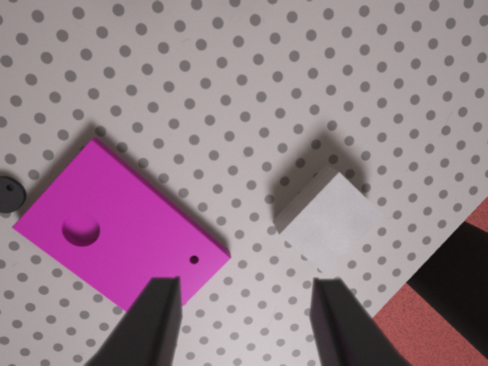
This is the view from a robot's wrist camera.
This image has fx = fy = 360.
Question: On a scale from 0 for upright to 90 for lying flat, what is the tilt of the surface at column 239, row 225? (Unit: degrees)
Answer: 90 deg

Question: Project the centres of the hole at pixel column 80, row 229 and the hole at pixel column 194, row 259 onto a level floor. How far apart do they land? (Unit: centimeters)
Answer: 6.6 centimetres

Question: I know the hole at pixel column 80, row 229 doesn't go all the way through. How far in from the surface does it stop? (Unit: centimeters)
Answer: 0.6 centimetres

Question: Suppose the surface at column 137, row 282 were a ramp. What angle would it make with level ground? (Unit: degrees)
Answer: 0 deg

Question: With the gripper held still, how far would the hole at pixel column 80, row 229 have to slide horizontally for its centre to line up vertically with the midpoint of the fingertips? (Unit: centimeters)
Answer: 8.4 centimetres

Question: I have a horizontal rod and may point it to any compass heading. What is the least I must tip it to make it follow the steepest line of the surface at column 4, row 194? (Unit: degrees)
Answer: 0 deg

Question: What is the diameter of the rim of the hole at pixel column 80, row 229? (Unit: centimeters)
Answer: 2.1 centimetres

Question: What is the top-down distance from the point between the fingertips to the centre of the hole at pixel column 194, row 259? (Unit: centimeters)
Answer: 4.1 centimetres

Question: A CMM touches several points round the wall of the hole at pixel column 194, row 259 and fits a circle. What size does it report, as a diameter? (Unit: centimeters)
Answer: 0.6 centimetres

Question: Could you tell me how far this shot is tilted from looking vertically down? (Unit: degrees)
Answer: 15 deg

